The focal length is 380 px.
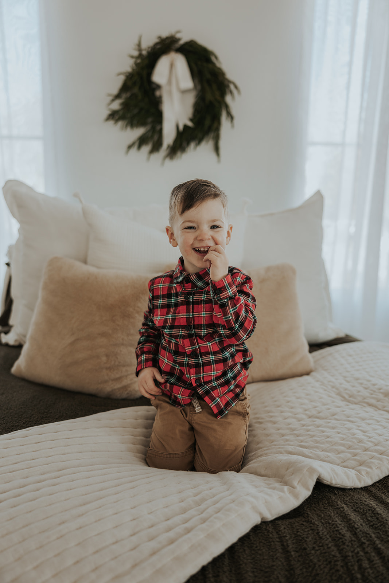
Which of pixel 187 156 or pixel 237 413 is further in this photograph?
pixel 187 156

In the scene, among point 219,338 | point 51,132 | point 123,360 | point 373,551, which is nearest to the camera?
point 373,551

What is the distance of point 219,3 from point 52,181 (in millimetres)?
1166

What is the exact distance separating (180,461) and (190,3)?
1966 millimetres

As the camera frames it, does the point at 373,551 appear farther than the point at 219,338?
No

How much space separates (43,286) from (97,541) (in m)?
0.78

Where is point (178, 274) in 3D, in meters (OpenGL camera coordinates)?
(-0.04, 0.04, -0.89)

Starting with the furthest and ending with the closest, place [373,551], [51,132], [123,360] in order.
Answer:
[51,132], [123,360], [373,551]

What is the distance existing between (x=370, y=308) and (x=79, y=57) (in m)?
1.98

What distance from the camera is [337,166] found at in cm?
204

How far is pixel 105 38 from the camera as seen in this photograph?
5.86ft

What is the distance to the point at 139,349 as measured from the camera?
3.09ft

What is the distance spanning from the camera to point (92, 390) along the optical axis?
1080 mm

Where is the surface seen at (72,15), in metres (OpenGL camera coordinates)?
(-0.56, 1.28, -1.76)

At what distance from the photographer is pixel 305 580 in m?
0.51

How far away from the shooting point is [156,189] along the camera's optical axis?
194 cm

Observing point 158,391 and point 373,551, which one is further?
point 158,391

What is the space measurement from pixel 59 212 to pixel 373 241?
1617 mm

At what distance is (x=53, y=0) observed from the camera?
175 centimetres

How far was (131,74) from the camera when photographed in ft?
5.83

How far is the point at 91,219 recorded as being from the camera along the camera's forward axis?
1.26 meters

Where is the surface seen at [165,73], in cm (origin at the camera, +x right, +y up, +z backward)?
(-13, 100, -174)

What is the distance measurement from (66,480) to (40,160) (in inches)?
65.8
